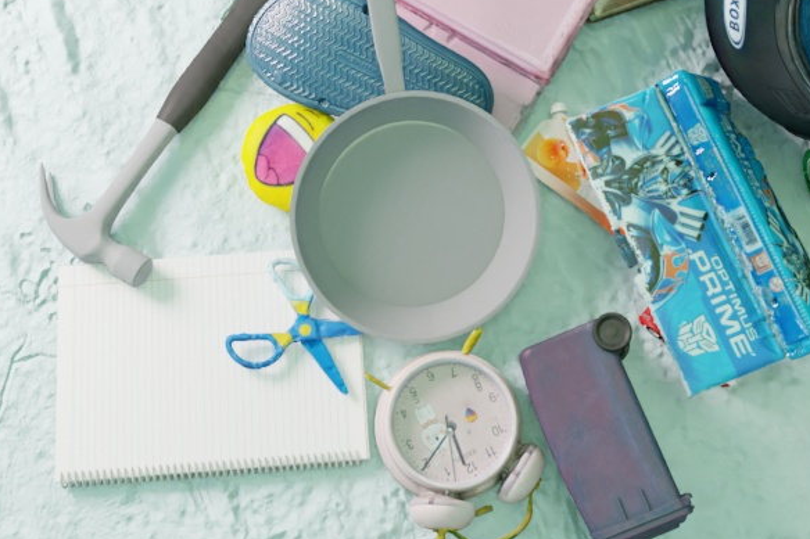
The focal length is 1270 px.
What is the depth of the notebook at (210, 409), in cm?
102.6
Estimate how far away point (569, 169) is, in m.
1.053
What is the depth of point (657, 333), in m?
1.018
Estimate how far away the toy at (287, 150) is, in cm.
106.6
